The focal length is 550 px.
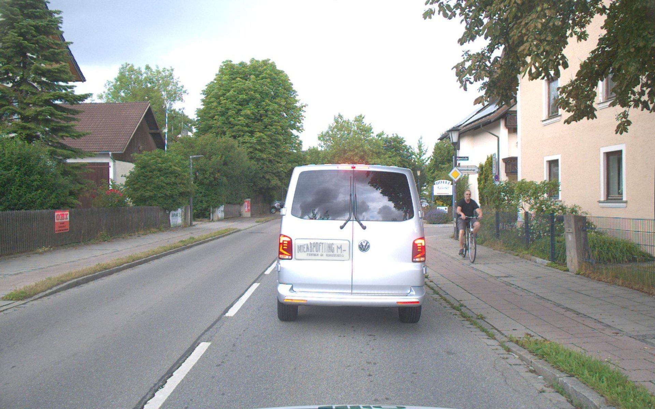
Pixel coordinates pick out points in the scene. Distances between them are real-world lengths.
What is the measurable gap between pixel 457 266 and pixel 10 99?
47.7 ft

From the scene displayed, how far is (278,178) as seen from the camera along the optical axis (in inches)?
2025

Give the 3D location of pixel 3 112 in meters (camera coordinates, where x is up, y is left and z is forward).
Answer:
(2.50, 9.79, 16.38)

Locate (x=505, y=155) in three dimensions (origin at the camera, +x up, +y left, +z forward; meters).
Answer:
(3.07, -12.28, 39.24)

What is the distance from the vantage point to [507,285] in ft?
32.8

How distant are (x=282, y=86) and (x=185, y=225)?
27197 millimetres

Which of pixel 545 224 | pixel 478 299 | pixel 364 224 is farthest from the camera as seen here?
pixel 545 224

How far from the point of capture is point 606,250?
41.3ft

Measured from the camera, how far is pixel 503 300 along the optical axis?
852 cm

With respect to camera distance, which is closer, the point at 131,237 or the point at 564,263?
the point at 564,263

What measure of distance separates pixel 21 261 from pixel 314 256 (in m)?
9.79

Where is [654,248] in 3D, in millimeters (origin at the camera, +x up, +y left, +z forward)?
(-1158, -8202, 14053)

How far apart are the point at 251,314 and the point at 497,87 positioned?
4.54 m

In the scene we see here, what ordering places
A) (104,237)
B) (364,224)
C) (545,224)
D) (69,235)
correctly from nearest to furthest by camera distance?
(364,224)
(545,224)
(69,235)
(104,237)

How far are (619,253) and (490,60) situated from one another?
7.15 metres

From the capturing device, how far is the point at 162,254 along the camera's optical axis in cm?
1507

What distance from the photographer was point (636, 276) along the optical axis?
9.32 meters

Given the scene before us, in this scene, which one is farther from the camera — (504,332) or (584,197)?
(584,197)

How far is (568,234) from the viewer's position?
1155 cm

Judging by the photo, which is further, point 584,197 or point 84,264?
point 584,197

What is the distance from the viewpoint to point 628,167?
595 inches

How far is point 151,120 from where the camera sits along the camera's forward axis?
46427 millimetres

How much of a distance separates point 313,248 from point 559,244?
8466 mm
